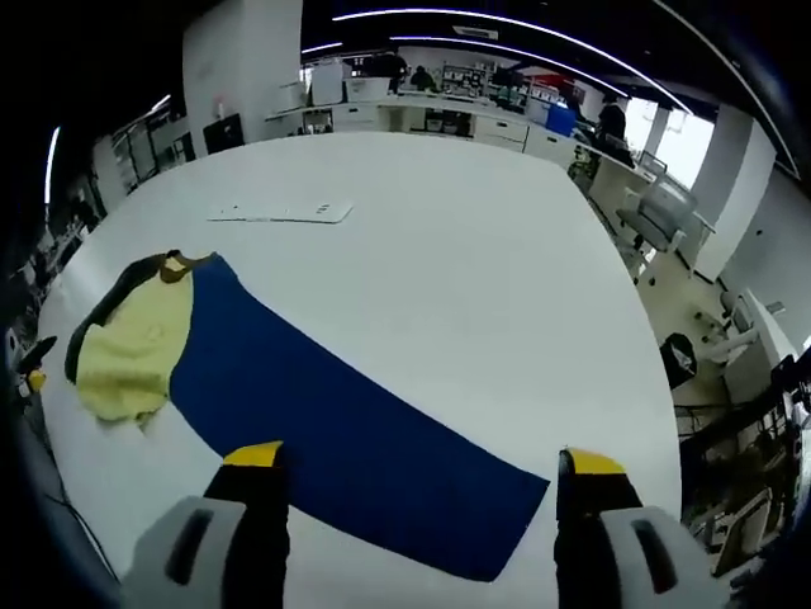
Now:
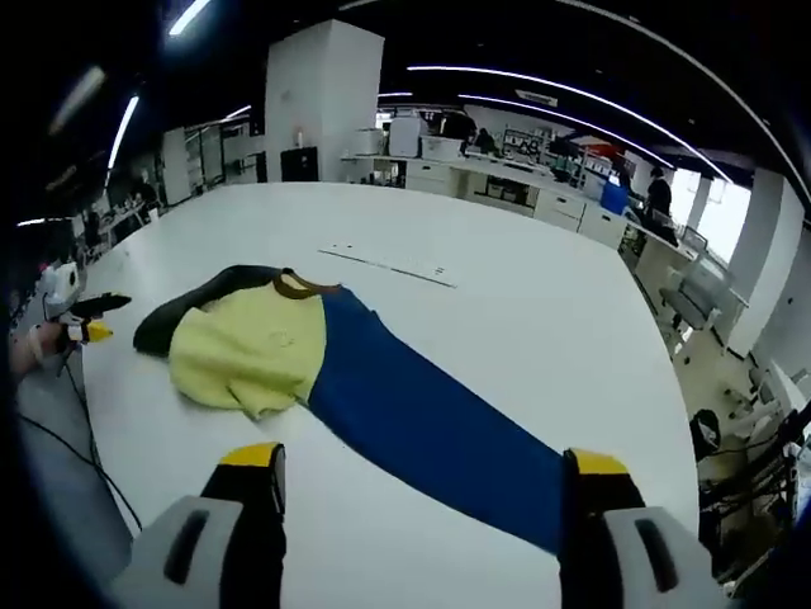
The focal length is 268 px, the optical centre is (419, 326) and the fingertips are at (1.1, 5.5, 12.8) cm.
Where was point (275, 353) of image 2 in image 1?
[148, 350]
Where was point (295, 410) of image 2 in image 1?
[166, 408]
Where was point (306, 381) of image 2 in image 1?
[164, 375]
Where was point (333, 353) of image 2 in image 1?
[195, 336]
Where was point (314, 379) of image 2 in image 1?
[171, 371]
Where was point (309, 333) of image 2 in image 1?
[178, 318]
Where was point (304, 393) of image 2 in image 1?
[166, 389]
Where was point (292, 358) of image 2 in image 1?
[159, 352]
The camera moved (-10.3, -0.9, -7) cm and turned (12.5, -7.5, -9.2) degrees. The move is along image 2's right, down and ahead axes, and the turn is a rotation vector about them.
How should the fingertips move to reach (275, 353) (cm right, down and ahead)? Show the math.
In image 1: (148, 350)
Lens distortion: too large to triangulate
Depth: about 26.2 cm
Right of the camera: about -15.8 cm
Down from the camera: about 2.9 cm
From the fingertips = (right, down, depth) - fingertips = (-15.8, 2.9, 26.2) - (1.1, 5.5, 12.8) = (-16.9, -2.6, 13.4) cm
Between the fingers? no
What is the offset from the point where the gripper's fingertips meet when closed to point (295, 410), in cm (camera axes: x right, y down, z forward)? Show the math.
In image 1: (166, 408)
Lens distortion: too large to triangulate
Depth: about 24.1 cm
Right of the camera: about -12.5 cm
Down from the camera: about 8.4 cm
From the fingertips = (right, down, depth) - fingertips = (-12.5, 8.4, 24.1) - (1.1, 5.5, 12.8) = (-13.6, 2.9, 11.3) cm
Between the fingers? no
